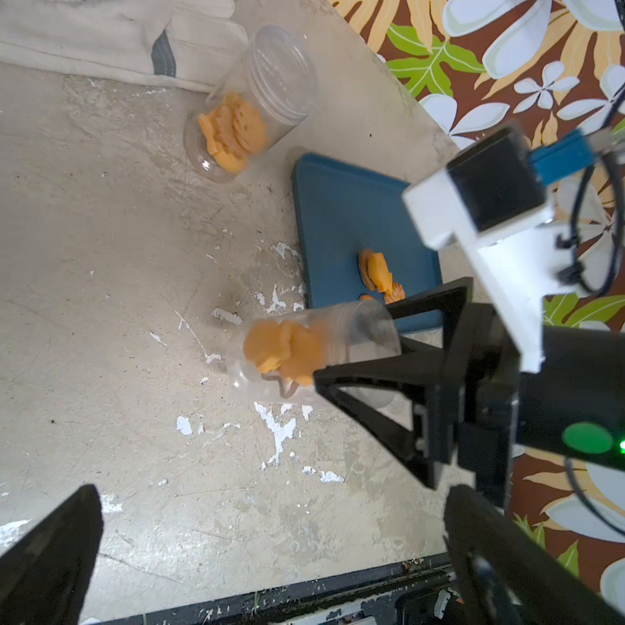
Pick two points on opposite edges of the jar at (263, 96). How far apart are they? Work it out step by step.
Physical size ≈ 13.3 cm
Endpoints: (203, 174), (303, 47)
Size in pixels = √((303 - 203)² + (174 - 47)²) = 162 px
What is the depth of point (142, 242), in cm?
29.4
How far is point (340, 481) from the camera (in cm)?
39.7
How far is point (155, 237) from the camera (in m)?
0.30
